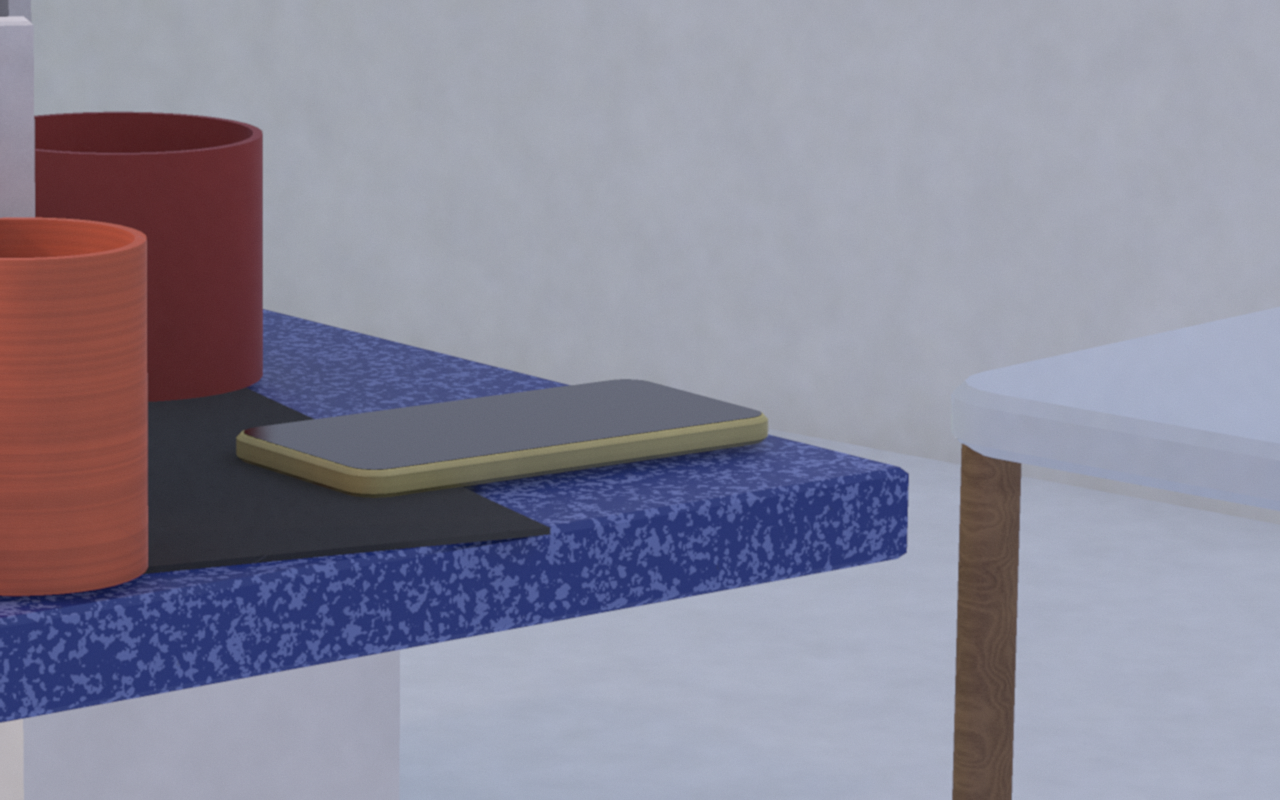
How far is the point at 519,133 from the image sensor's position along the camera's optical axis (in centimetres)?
482.0

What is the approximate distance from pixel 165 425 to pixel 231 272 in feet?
0.222

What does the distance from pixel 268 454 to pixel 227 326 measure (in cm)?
12.0

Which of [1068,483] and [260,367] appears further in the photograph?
[1068,483]

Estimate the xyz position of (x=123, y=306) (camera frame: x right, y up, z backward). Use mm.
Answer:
(-136, 25, -1424)

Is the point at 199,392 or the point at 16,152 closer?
the point at 16,152

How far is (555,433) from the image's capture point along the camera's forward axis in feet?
5.240

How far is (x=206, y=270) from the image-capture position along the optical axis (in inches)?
66.06

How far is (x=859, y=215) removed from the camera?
15.004ft

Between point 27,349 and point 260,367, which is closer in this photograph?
point 27,349

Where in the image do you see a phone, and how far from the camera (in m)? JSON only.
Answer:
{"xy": [499, 437], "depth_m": 1.590}

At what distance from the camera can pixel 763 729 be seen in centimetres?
368.0

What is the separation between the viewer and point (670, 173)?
4708mm

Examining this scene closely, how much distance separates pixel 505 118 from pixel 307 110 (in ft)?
0.816

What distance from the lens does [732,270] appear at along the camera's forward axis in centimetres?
467.6

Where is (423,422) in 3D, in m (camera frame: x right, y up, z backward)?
(-0.064, -0.007, -1.610)

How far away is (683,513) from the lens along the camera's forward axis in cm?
155.2

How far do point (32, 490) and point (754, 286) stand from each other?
325.7 centimetres
